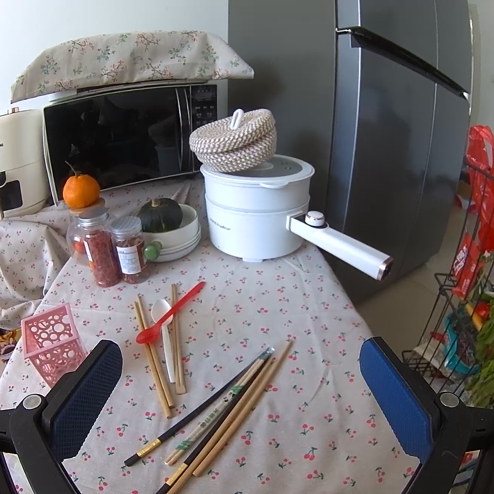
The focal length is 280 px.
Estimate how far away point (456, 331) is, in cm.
31.3
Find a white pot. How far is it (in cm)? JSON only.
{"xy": [278, 184], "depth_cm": 47.6}
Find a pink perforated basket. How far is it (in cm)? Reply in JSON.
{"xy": [52, 345], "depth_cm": 25.5}
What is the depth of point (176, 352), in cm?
38.5
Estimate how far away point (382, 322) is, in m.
0.863
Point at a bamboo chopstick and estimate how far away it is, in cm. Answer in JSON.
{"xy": [168, 414], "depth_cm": 29.4}
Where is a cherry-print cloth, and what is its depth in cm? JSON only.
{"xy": [318, 431], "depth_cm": 27.6}
